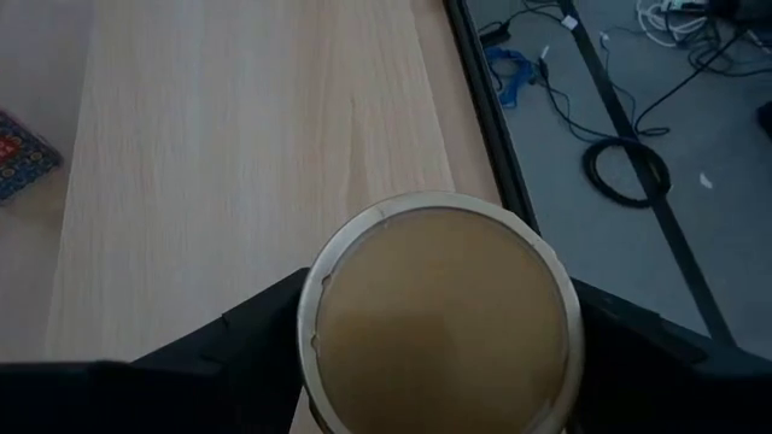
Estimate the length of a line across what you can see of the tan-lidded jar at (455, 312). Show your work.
Real span: about 5.9 cm
Endpoints: (297, 312), (580, 312)
Apparent span = 580 - 297 = 283 px
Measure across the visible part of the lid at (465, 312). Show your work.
Real span: about 5.9 cm
Endpoints: (298, 312), (580, 312)
Apparent span = 580 - 298 = 282 px
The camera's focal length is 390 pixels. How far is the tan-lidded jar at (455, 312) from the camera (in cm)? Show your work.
Distance = focal length * real span / apparent span = 390 * 5.9 / 283 = 8.1 cm
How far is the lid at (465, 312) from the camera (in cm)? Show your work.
Distance = focal length * real span / apparent span = 390 * 5.9 / 282 = 8.2 cm
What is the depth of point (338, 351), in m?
0.080
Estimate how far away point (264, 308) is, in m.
0.079
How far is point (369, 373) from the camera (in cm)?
8.0
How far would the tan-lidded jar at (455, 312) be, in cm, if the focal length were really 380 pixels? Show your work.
Distance = focal length * real span / apparent span = 380 * 5.9 / 283 = 7.9 cm
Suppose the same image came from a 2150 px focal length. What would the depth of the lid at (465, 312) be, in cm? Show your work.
Distance = focal length * real span / apparent span = 2150 * 5.9 / 282 = 45.0 cm
